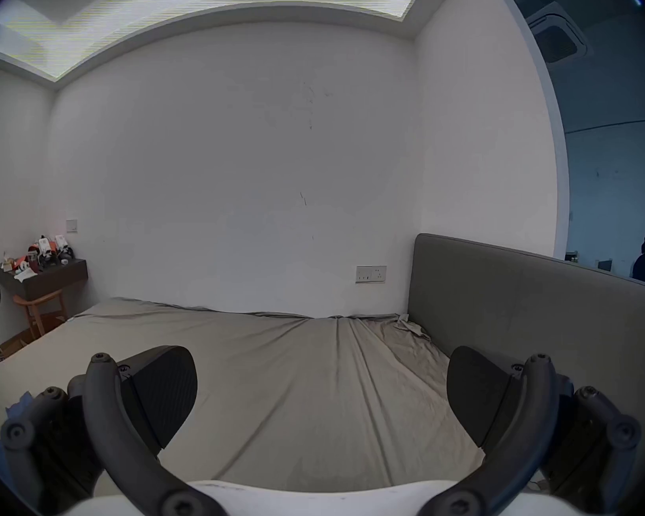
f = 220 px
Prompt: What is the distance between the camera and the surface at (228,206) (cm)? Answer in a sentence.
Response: The depth is 109.2 cm.

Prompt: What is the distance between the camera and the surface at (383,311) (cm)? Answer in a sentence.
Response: The depth is 130.5 cm.

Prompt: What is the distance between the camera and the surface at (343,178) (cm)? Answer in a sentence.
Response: The depth is 112.7 cm.

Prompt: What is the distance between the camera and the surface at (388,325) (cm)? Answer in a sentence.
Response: The depth is 116.1 cm.

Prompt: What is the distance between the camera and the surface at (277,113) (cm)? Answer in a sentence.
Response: The depth is 101.6 cm.

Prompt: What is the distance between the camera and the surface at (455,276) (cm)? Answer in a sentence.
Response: The depth is 82.9 cm.

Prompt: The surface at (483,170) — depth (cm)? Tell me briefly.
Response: About 72.2 cm from the camera.

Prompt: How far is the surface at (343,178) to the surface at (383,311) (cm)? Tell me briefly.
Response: Looks like 80.5 cm.

